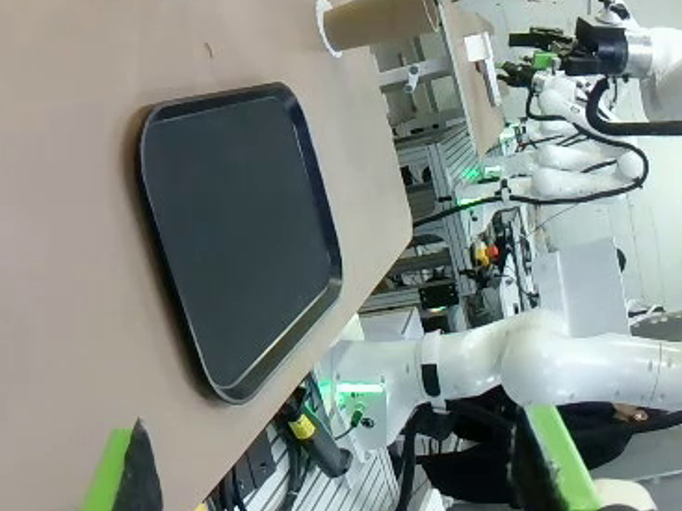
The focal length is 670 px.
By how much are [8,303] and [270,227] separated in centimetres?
35.4

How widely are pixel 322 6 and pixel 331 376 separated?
58.5 centimetres

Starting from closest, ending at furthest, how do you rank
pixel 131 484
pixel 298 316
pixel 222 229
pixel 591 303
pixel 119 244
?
pixel 131 484 → pixel 119 244 → pixel 222 229 → pixel 298 316 → pixel 591 303

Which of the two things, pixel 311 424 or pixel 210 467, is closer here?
pixel 210 467

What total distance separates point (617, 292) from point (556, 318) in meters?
1.570

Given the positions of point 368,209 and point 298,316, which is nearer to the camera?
point 298,316

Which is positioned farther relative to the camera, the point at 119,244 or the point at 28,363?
the point at 119,244

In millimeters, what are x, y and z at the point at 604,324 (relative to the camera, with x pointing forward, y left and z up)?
(2451, -1009, -276)

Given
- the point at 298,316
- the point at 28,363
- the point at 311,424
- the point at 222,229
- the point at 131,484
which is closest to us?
the point at 131,484

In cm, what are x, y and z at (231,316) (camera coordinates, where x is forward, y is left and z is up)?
(59.6, 9.7, -5.5)

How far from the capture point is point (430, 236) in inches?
106.66

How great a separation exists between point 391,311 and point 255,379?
83.07 inches

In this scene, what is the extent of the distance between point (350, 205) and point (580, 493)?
829mm

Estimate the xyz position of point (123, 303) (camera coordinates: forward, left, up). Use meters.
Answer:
(0.466, 0.155, -0.036)

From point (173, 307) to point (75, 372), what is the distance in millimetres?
124

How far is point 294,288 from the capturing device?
719mm

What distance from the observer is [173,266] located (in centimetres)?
50.7

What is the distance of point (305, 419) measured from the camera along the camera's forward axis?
0.925 metres

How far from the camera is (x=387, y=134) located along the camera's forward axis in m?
1.157

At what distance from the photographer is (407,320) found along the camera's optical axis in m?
2.532

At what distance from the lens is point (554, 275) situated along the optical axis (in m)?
2.612

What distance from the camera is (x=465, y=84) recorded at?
235.1 cm

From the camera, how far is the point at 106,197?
18.26 inches
